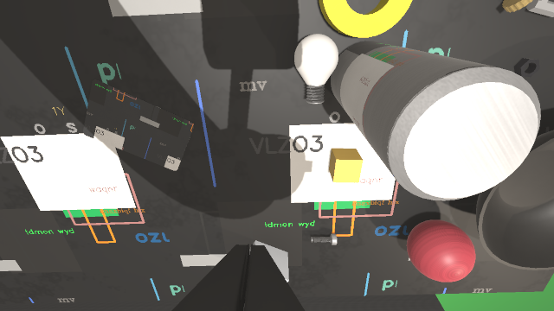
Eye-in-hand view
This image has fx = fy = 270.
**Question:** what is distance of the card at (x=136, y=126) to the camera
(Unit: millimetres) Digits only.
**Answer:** 235

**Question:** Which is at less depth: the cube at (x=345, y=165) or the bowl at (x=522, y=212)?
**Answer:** cube

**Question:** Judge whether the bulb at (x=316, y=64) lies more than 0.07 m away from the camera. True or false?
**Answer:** true

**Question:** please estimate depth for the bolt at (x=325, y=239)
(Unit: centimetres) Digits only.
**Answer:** 28.3

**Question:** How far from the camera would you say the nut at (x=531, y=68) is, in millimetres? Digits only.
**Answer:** 209

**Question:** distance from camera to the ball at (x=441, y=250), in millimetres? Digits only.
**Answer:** 236

